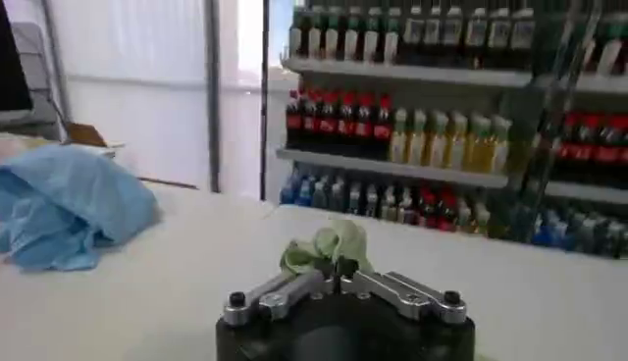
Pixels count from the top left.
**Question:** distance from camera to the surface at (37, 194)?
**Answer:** About 430 millimetres from the camera.

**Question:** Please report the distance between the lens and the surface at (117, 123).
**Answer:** Close to 2313 millimetres.

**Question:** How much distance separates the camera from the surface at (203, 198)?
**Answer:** It's roughly 634 millimetres from the lens.

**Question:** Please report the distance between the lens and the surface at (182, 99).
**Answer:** Approximately 2128 millimetres.

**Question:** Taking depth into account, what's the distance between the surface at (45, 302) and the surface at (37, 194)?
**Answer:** It comes to 166 millimetres.

